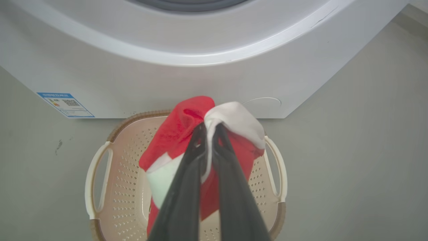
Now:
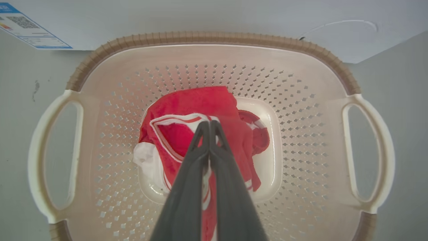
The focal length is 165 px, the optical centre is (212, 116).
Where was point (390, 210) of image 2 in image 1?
[333, 225]
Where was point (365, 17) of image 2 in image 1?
[268, 97]
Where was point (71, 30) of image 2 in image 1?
[100, 107]
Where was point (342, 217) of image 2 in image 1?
[271, 211]
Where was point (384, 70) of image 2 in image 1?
[306, 122]
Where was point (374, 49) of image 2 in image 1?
[286, 111]
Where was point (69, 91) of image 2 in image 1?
[108, 142]
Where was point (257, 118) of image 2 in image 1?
hidden
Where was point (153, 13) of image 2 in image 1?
[156, 99]
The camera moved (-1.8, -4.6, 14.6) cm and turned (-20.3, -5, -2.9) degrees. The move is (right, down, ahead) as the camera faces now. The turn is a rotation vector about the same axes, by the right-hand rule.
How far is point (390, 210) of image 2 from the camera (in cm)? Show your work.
Same point in image 1: (333, 225)
Lens distortion: too large to triangulate
Depth by eye: about 30.3 cm
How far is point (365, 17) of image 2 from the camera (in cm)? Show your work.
Same point in image 1: (268, 97)
Lens distortion: too large to triangulate
Depth by eye: about 19.0 cm
